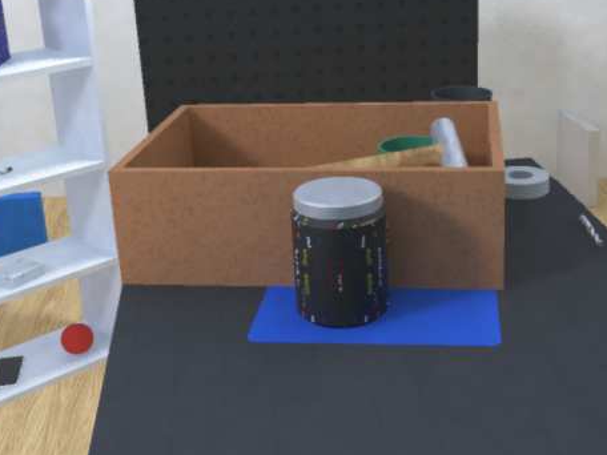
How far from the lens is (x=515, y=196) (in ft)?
3.782

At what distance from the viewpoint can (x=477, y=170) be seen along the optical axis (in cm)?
88.4

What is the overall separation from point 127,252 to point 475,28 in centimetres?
81.6

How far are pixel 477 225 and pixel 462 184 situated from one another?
4.3cm

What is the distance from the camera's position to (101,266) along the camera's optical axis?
7.561 feet

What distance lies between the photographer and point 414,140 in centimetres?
108.6

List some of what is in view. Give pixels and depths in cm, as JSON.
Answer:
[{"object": "jar", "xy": [340, 252], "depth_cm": 83.3}]

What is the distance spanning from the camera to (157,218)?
0.953 m

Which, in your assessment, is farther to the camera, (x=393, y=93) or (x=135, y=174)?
(x=393, y=93)

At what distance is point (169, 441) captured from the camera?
0.719 meters

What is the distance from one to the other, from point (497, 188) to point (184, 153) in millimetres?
423

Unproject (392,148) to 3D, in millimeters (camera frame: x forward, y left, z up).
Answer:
(1084, -100, 89)

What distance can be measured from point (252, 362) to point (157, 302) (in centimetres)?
16.0

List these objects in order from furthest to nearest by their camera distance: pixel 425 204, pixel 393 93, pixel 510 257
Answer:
pixel 393 93, pixel 510 257, pixel 425 204

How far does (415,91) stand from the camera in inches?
62.27

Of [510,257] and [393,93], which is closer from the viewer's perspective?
[510,257]

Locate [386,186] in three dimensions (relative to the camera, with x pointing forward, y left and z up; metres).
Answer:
(0.903, -0.078, 0.038)

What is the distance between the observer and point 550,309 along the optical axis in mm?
880
